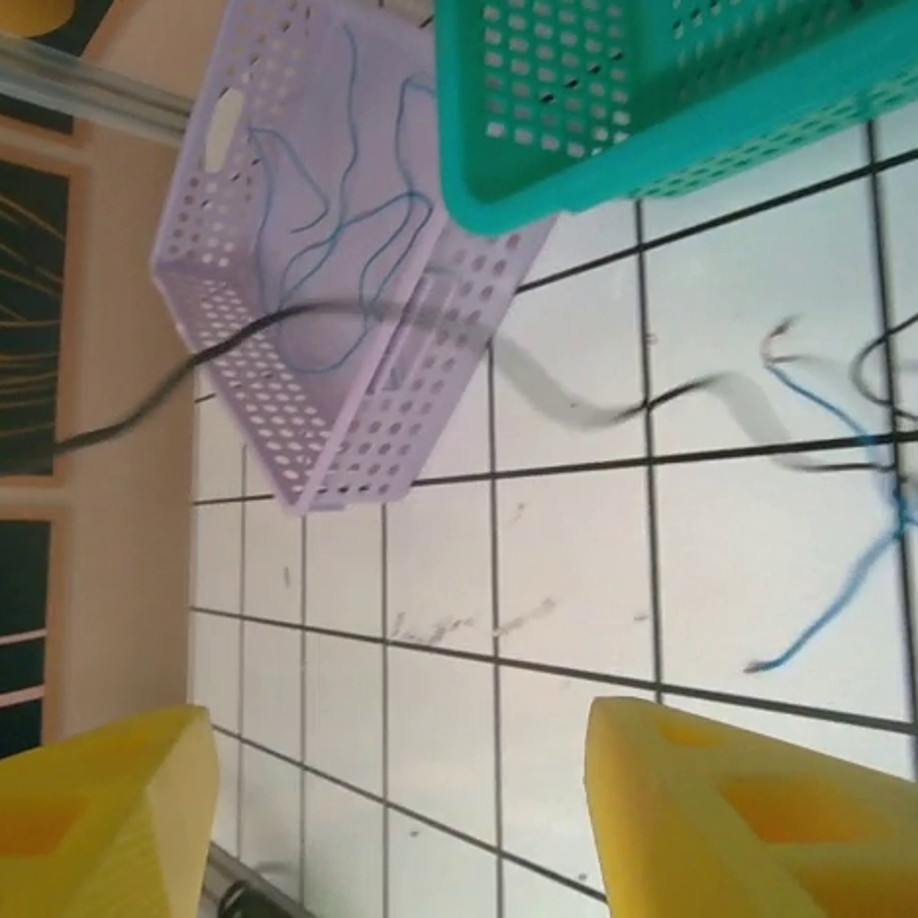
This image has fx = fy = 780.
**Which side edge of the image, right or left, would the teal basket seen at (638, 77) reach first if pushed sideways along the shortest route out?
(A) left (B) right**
(B)

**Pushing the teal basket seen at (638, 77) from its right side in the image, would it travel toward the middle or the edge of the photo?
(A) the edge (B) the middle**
(B)

